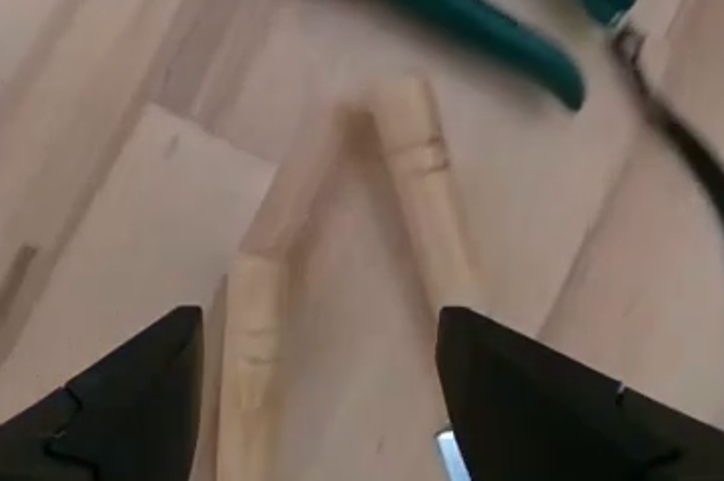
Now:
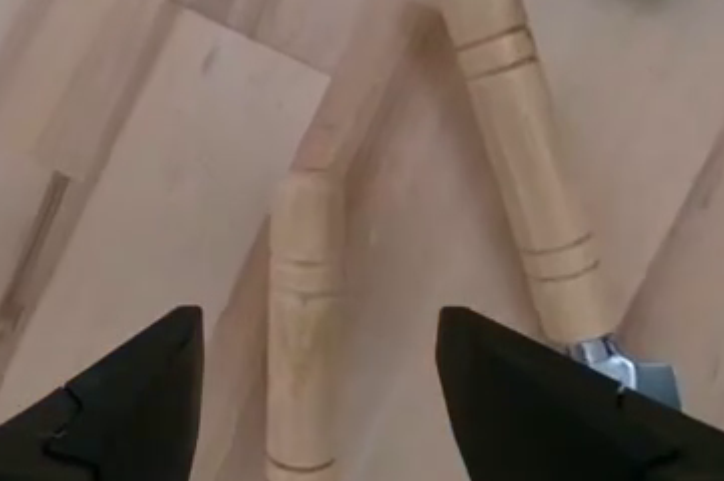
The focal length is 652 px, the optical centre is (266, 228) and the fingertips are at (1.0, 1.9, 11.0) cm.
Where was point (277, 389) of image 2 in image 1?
[228, 446]
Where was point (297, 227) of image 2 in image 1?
[249, 302]
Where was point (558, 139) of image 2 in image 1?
[467, 230]
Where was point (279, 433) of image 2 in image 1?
out of view
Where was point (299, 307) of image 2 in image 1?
[251, 371]
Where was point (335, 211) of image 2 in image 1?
[281, 287]
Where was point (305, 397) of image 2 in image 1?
[253, 452]
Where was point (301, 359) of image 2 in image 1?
[251, 418]
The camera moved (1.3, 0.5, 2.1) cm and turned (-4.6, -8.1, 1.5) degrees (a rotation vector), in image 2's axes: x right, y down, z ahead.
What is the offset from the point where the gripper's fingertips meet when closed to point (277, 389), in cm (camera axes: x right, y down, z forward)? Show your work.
Same point in image 1: (228, 446)
Lens distortion: small
With the camera's turn undone = (228, 446) rotated by (4.6, 8.1, -1.5) degrees = (325, 389)
Parallax in x = 325 - 277 = 48 px
Pixels from centre = 325 - 266 = 59 px
Depth = (focal length · move right - pixels from centre · move ahead) / parallax = (652 · 1.3 - 59 · 2.1) / 48 = (847.6 - 123.9) / 48 = 723.7 / 48 = 15.1 cm
Right of the camera = (x - centre x) · depth / focal length = (277 - 266) · 15.1 / 652 = 0.3 cm
Down from the camera = (y - centre y) · depth / focal length = (389 - 228) · 15.1 / 652 = 3.7 cm
Offset = (right, down, depth) - fingertips = (0.3, 3.7, 15.1) - (1.0, 1.9, 11.0) = (-0.7, 1.8, 4.1) cm
Between the fingers? no
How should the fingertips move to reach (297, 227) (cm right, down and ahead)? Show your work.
Same point in image 1: (249, 302)
Lens distortion: small
With the camera's turn undone = (249, 302) rotated by (4.6, 8.1, -1.5) degrees = (343, 249)
Parallax in x = 343 - 297 = 46 px
Pixels from centre = 343 - 266 = 77 px
Depth = (focal length · move right - pixels from centre · move ahead) / parallax = (652 · 1.3 - 77 · 2.1) / 46 = (847.6 - 161.7) / 46 = 685.9 / 46 = 14.9 cm
Right of the camera = (x - centre x) · depth / focal length = (297 - 266) · 14.9 / 652 = 0.7 cm
Down from the camera = (y - centre y) · depth / focal length = (227 - 228) · 14.9 / 652 = 0.0 cm
Offset = (right, down, depth) - fingertips = (0.7, 0.0, 14.9) - (1.0, 1.9, 11.0) = (-0.3, -1.9, 3.9) cm
Between the fingers? no
